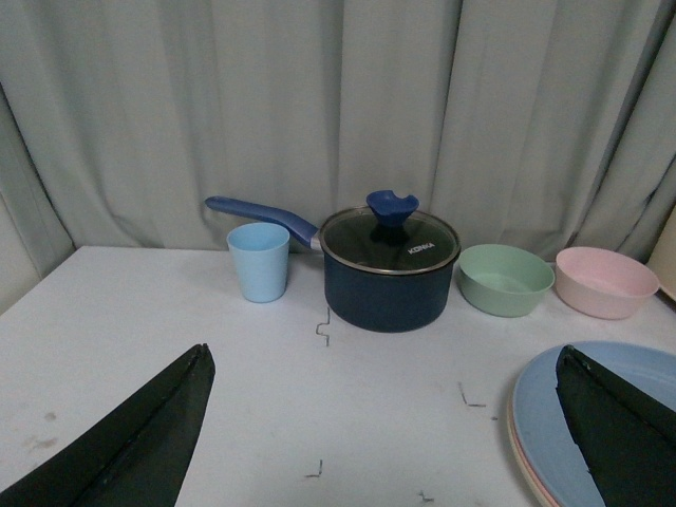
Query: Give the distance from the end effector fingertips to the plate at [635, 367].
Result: ~44.4 centimeters
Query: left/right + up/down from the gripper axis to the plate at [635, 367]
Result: right by 29.3 centimeters, down by 23.7 centimeters
